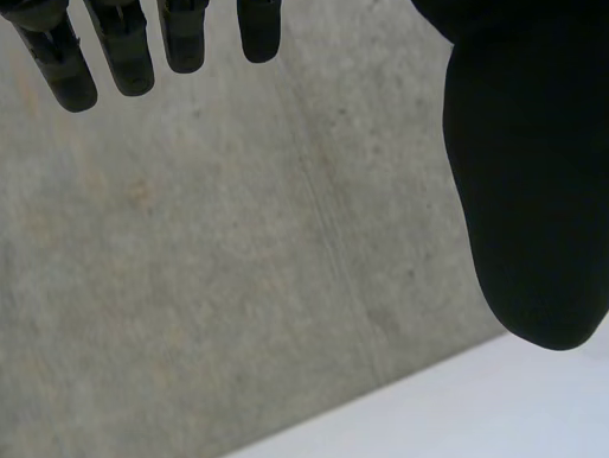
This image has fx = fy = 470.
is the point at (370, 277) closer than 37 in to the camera Yep.
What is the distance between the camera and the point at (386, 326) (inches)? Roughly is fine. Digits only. 29
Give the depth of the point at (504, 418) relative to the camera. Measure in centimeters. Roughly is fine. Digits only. 55
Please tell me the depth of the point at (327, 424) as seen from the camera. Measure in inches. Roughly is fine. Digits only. 27
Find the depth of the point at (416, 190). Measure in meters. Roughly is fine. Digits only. 0.75
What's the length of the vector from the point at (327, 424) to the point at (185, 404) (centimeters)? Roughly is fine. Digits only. 21
